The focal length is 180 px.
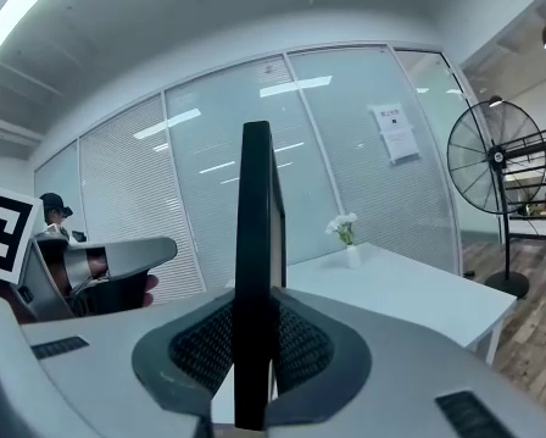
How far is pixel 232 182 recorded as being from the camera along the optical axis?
1.223m

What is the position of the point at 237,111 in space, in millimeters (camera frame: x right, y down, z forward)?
(-257, -789, 1194)

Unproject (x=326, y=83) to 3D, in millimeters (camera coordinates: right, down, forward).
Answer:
(441, -1043, 1195)

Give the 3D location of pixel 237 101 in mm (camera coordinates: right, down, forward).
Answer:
(-259, -874, 1188)

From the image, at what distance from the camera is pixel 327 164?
1.228m

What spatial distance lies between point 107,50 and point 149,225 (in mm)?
2118

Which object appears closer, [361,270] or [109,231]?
[361,270]

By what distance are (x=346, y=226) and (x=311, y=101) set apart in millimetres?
958

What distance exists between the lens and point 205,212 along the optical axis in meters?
1.229

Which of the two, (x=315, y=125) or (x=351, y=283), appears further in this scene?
(x=315, y=125)

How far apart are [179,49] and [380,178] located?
2060 millimetres

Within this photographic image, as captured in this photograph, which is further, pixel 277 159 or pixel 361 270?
pixel 277 159

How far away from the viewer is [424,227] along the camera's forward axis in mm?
1281

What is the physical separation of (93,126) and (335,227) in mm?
2211

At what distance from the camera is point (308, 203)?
1.252 m

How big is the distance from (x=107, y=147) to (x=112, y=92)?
23.49 inches

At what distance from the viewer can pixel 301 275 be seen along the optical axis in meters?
1.050

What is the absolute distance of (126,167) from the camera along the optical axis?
3.893ft

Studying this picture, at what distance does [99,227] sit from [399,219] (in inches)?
96.53

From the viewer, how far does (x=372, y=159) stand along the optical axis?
4.070 feet

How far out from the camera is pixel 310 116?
1203 mm
